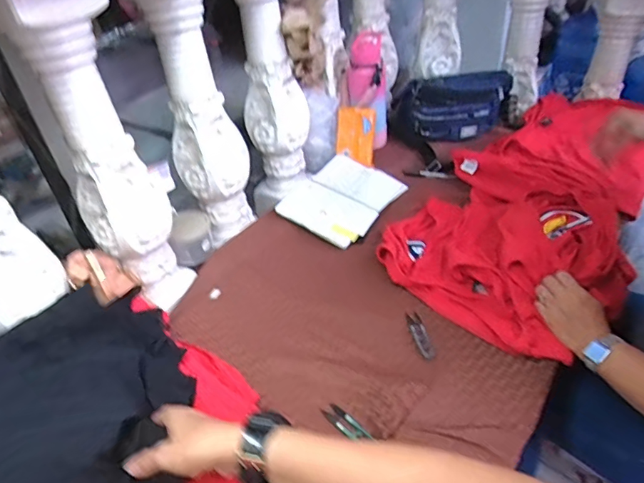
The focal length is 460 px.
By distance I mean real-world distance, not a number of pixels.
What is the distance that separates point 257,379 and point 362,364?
0.158 m

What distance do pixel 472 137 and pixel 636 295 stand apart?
0.496 metres

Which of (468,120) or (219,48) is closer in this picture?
(219,48)

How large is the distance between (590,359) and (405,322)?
264mm

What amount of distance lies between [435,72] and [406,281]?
0.708 metres

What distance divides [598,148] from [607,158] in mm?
23

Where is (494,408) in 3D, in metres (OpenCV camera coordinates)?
(0.232, 0.225, 0.629)

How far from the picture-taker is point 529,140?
3.722ft

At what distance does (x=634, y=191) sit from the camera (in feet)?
3.167

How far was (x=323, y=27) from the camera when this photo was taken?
3.426 feet

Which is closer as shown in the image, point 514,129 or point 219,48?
point 219,48

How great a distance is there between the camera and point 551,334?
2.291ft

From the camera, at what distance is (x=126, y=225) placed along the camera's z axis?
73.8 centimetres

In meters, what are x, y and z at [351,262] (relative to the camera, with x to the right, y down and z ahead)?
(0.057, 0.041, 0.882)

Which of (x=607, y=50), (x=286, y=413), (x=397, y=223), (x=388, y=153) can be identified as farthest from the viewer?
(x=607, y=50)

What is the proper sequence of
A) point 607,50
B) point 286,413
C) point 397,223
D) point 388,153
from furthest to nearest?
point 607,50 > point 388,153 > point 397,223 > point 286,413

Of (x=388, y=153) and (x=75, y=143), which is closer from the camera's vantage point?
(x=75, y=143)

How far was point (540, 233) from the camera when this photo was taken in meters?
0.813

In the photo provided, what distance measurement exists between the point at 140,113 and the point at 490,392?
1088 millimetres

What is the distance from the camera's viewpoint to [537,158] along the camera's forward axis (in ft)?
3.527

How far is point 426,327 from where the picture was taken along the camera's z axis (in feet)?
2.441

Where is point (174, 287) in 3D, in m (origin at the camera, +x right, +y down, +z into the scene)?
(-0.274, 0.086, 0.852)

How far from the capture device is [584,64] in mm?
2122
